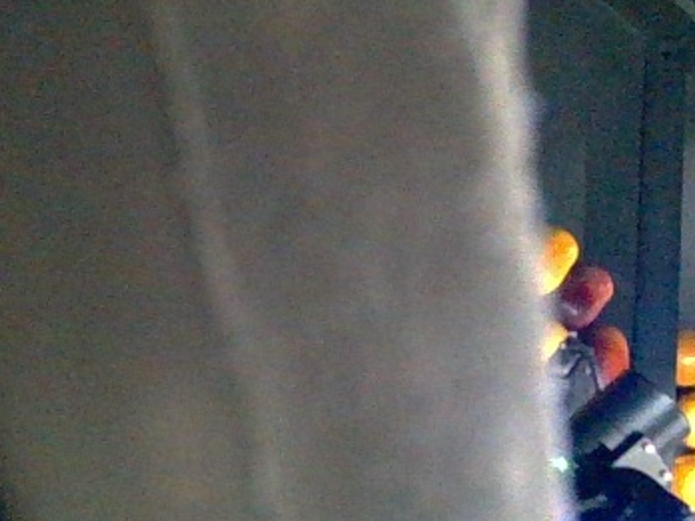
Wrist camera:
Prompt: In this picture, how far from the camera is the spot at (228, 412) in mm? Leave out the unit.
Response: 95

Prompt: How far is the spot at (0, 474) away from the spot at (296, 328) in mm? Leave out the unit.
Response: 42

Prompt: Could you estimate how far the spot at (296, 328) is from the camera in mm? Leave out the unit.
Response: 95

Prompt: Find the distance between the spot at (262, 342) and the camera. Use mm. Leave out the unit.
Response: 95

